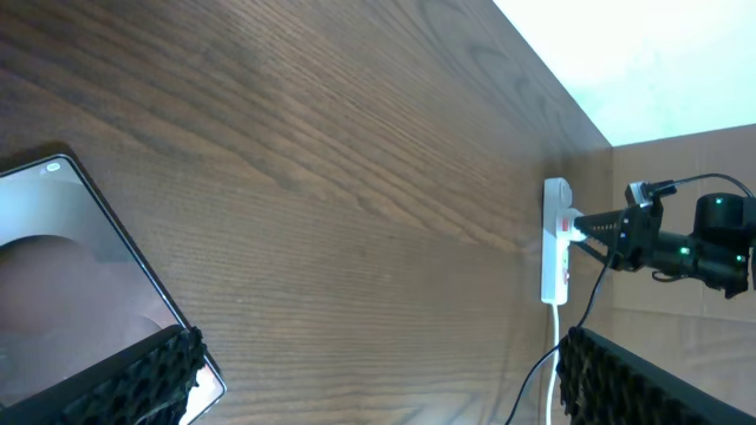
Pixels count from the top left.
Input: distance from fingertips to the phone, in mm? Answer in JSON.
Output: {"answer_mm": 173}
